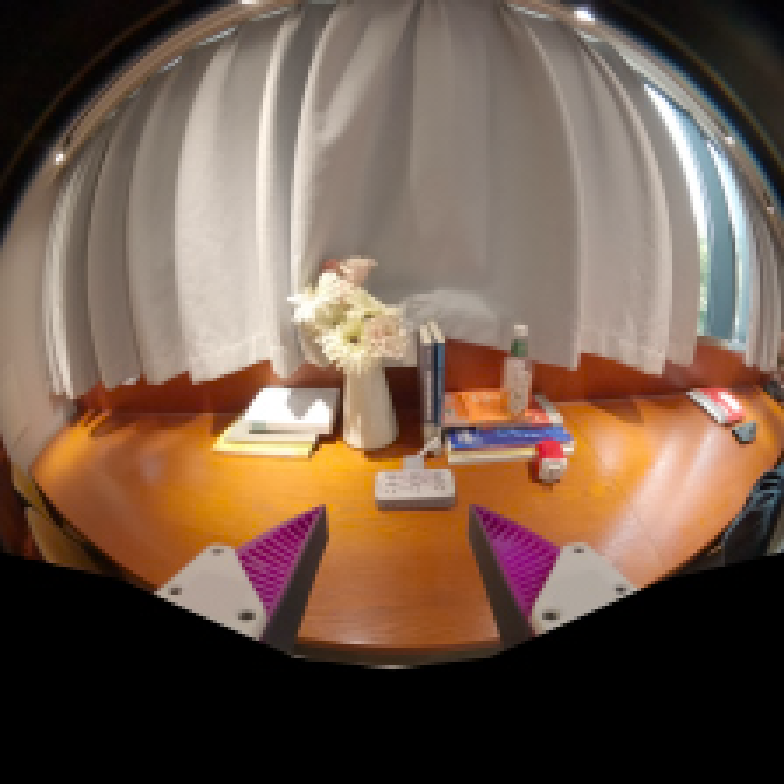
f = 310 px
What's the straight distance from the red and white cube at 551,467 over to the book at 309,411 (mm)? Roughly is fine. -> 540 millimeters.
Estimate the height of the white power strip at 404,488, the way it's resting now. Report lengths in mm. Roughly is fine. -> 35 millimeters.
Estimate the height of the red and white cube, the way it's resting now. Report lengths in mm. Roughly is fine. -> 57 millimeters.
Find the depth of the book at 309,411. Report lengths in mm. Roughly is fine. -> 708 millimeters.
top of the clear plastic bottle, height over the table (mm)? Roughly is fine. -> 245 millimeters.
